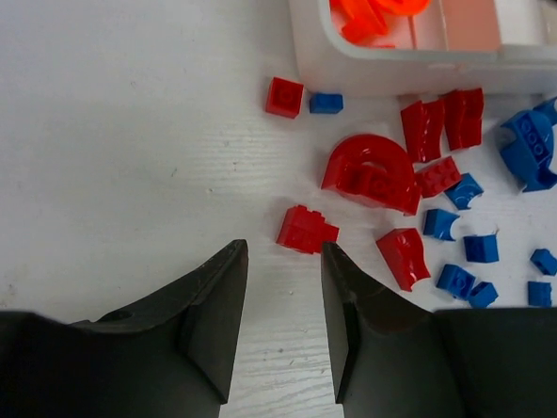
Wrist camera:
Tell me the sideways offset of the blue brick at column 542, row 259 relative to the end effector.
(a) right: 15.8 centimetres
(b) left: 15.8 centimetres
(a)
What's the approach-axis offset to the blue brick at column 542, row 259 from the fingertips?
(a) 14.1 centimetres
(b) 2.0 centimetres
(c) 7.4 centimetres
(d) 3.9 centimetres
(d)
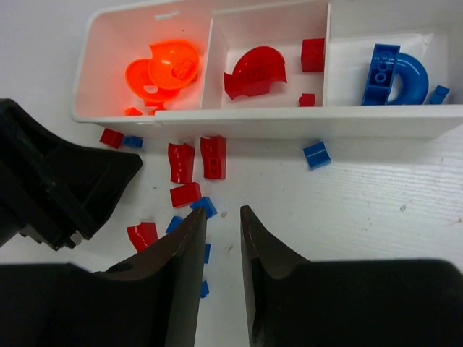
Tell me the sideways offset of the small red curved plastic brick at column 181, row 153 relative to the end effector.
(a) right: 3.8 centimetres
(b) left: 3.8 centimetres
(b)
What's the approach-axis offset to the small blue plastic brick at column 315, row 153 from the fingertips?
(a) 4.5 centimetres
(b) 6.7 centimetres
(b)
